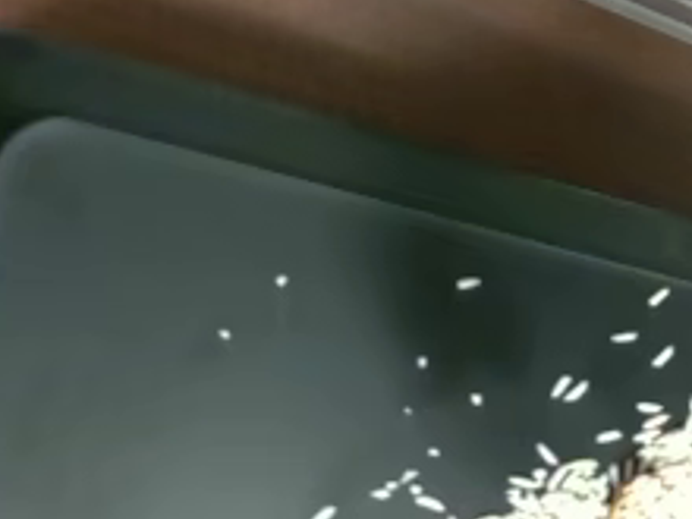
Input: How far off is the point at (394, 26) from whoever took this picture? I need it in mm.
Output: 242 mm
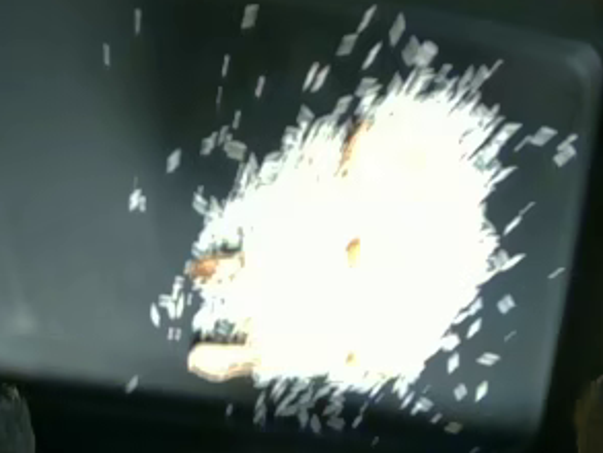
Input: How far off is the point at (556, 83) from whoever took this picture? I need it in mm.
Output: 264 mm
